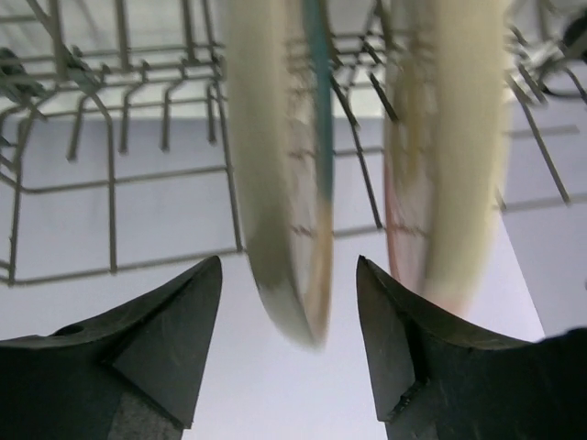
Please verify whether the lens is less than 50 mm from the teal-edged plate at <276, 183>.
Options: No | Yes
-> No
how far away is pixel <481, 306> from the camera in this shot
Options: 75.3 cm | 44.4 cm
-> 44.4 cm
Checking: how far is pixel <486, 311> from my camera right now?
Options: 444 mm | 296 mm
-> 444 mm
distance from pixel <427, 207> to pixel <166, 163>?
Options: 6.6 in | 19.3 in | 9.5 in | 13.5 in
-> 13.5 in
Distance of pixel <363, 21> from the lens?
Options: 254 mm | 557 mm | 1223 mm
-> 254 mm
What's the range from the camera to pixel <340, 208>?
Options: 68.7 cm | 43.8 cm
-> 43.8 cm
